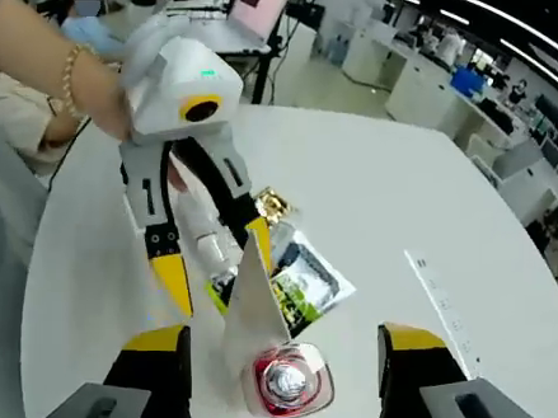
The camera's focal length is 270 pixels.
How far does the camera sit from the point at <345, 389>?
It's 251 mm away.

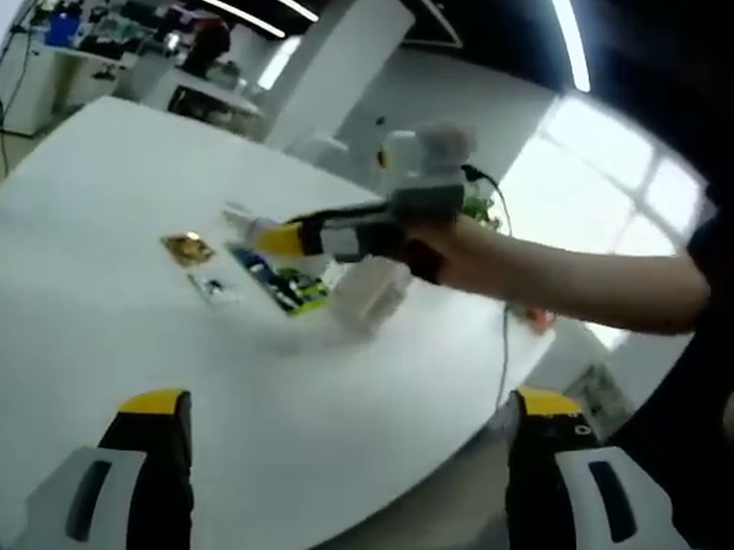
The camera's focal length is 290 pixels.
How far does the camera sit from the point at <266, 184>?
It's 720 mm away.

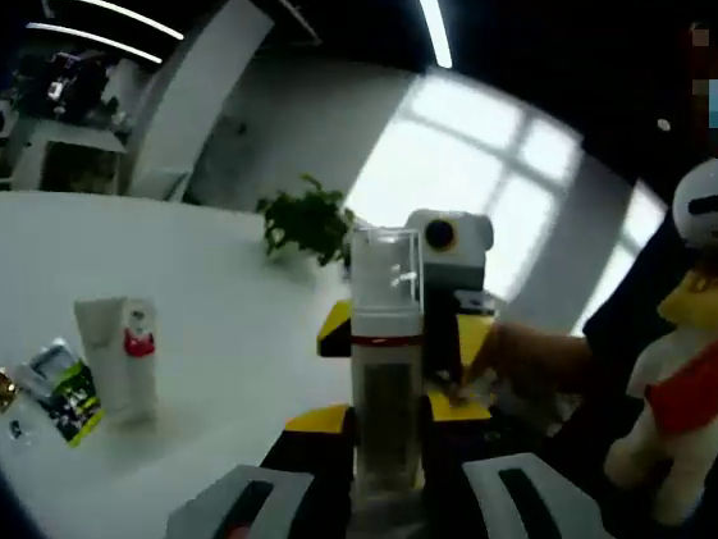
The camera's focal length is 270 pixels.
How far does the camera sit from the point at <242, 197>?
It's 2950 mm away.

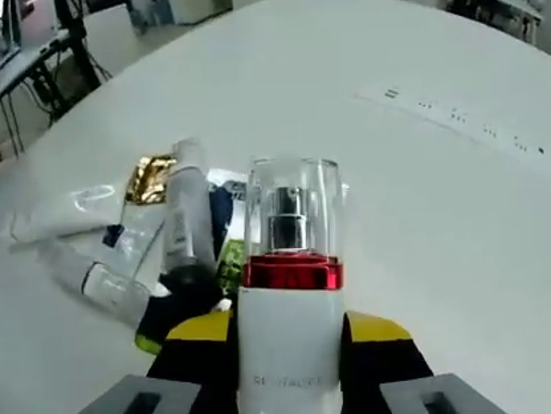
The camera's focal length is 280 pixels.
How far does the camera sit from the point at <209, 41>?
It's 471 mm away.

